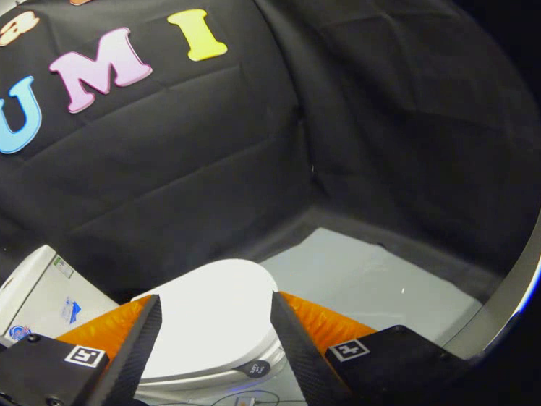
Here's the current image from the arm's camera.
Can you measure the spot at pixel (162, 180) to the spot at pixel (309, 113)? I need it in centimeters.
67.1 cm
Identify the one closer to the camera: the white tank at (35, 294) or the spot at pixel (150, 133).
the white tank at (35, 294)
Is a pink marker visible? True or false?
false
